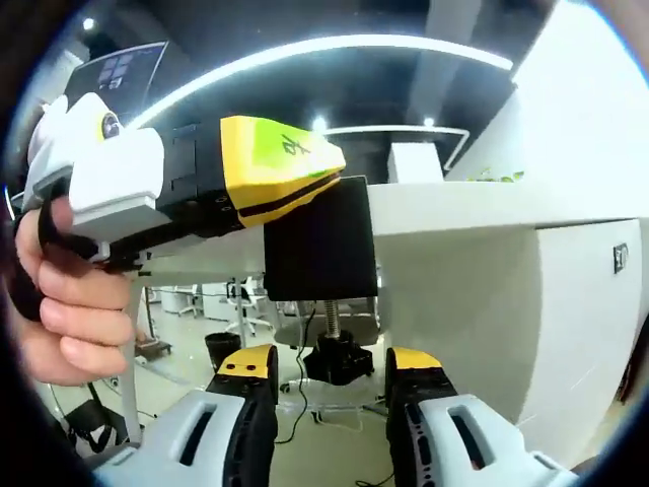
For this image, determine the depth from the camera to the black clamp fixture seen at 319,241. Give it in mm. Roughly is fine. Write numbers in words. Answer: Ninety-three millimetres.
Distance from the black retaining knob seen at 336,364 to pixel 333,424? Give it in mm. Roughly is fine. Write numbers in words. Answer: Nine hundred thirty-four millimetres.
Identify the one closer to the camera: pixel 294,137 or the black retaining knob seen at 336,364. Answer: Pixel 294,137.
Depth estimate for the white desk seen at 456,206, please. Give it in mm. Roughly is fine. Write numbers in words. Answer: Ninety-two millimetres.
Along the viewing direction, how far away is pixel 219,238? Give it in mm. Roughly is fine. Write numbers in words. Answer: One hundred seven millimetres.
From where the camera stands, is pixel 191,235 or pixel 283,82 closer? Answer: Pixel 191,235.
